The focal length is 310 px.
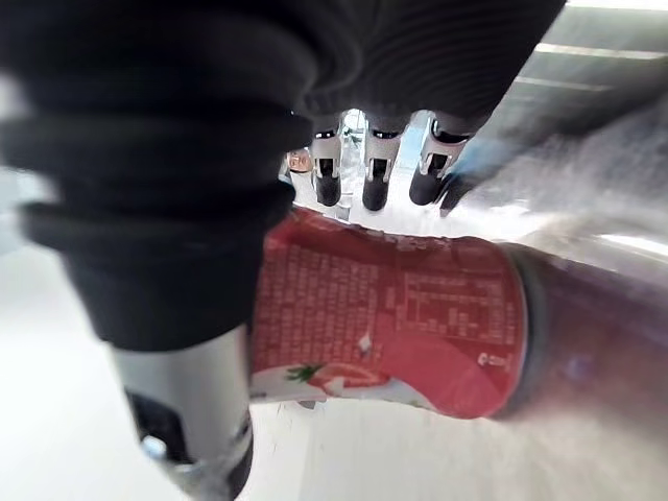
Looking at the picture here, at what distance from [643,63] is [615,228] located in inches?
2.02

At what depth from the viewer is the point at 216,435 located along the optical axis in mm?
73

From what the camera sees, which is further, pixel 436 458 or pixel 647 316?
pixel 436 458

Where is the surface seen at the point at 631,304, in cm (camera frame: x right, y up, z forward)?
(8.4, -1.1, 8.5)

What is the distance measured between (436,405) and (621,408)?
46mm

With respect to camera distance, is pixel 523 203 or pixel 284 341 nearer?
pixel 284 341

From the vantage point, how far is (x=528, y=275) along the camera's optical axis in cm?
10.1

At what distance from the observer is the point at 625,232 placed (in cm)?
10.1

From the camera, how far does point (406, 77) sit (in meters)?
0.073

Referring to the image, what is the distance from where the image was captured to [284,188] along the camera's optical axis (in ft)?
0.206

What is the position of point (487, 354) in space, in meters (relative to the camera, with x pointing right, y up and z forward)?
(0.047, -0.026, 0.090)

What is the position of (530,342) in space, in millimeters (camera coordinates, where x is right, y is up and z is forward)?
(62, -24, 95)

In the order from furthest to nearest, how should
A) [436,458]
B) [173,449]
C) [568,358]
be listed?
1. [436,458]
2. [568,358]
3. [173,449]

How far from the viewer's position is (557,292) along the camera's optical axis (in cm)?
9.9

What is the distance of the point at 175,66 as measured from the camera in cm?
4.0

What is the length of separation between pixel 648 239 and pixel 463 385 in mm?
71

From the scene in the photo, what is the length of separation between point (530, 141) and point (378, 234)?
0.319ft

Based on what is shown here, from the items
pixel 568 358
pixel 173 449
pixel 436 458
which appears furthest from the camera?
pixel 436 458

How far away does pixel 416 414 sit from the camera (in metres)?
0.145

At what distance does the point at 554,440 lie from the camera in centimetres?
9.2

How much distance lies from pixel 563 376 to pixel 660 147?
3.23 inches

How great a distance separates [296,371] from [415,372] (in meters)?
0.035
